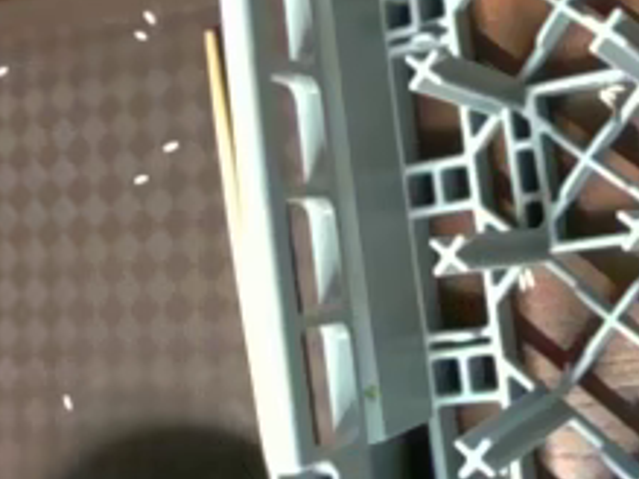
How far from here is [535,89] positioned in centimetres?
32.0

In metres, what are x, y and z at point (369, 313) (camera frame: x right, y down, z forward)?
(0.017, 0.024, 0.315)

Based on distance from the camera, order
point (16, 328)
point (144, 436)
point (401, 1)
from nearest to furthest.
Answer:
1. point (401, 1)
2. point (144, 436)
3. point (16, 328)

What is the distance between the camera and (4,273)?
0.462 m

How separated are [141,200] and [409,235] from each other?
0.135m

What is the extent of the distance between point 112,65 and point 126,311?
4.25 inches

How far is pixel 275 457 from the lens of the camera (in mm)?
277

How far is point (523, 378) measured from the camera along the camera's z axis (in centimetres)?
32.7

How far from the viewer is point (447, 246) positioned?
0.847 ft

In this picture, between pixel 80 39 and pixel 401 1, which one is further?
pixel 80 39

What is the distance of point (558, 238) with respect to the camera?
1.051 feet

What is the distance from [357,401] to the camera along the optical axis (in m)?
0.304

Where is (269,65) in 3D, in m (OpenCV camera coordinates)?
(-0.014, -0.053, 0.286)

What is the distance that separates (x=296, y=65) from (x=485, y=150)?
0.079 meters

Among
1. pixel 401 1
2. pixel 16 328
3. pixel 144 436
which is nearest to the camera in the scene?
pixel 401 1

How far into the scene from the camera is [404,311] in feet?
1.094

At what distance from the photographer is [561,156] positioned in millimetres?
322

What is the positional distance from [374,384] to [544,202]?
83 mm

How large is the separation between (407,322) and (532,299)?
4.5 cm

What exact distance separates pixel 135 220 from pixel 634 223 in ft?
0.802

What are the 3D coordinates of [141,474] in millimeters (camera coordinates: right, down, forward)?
(-72, 97, 424)
